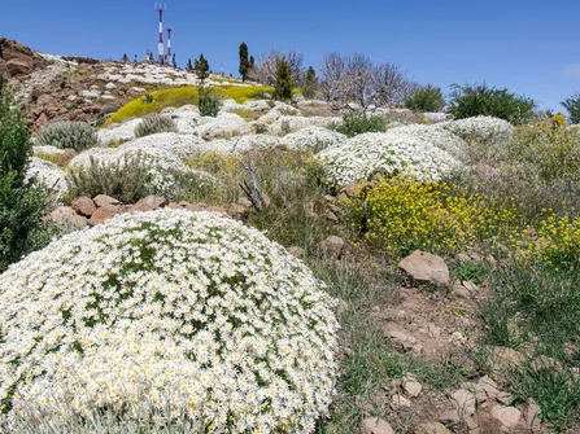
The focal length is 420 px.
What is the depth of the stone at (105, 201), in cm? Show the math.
Edges: (94, 203), (120, 201)
True span ≈ 37.0 cm
Apparent span = √((120 - 94)² + (203 - 201)²) = 26 px
Distance from the camera = focal length × true span / apparent span = 420 × 37.0 / 26 = 597.7 cm
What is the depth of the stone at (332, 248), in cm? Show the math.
Edges: (320, 245), (345, 245)
True span ≈ 27.4 cm
Apparent span = 345 - 320 = 25 px
Distance from the camera = focal length × true span / apparent span = 420 × 27.4 / 25 = 460.3 cm
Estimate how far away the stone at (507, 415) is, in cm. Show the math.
Edges: (490, 413), (522, 413)
True span ≈ 20.3 cm
Apparent span = 522 - 490 = 32 px
Distance from the camera = focal length × true span / apparent span = 420 × 20.3 / 32 = 266.4 cm
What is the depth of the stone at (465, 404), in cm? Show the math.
Edges: (458, 388), (472, 415)
True span ≈ 20.0 cm
Apparent span = √((472 - 458)² + (415 - 388)²) = 30 px
Distance from the camera = focal length × true span / apparent span = 420 × 20.0 / 30 = 280.0 cm
